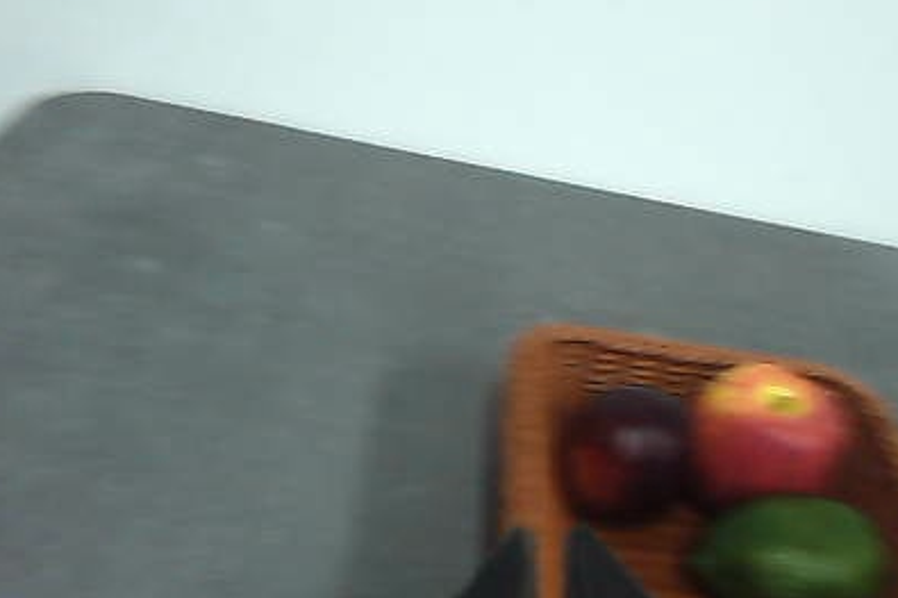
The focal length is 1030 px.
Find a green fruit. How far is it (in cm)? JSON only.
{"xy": [799, 560], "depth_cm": 42.4}
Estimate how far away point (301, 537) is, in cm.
44.3
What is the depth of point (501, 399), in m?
0.555
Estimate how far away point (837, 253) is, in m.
0.806
